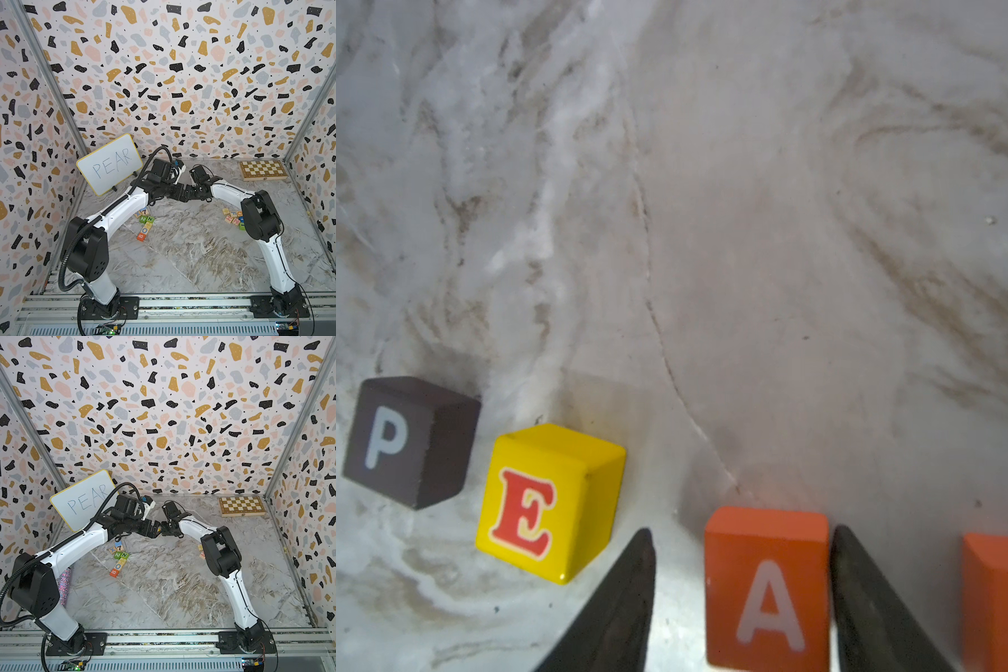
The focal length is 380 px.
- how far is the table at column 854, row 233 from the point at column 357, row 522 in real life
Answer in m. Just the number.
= 0.187
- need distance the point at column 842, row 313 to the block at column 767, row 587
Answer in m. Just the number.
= 0.064
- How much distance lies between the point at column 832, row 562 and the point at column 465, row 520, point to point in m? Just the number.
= 0.115
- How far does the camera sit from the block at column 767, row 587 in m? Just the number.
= 0.084
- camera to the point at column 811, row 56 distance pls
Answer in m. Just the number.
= 0.097
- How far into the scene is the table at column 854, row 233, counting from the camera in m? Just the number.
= 0.091
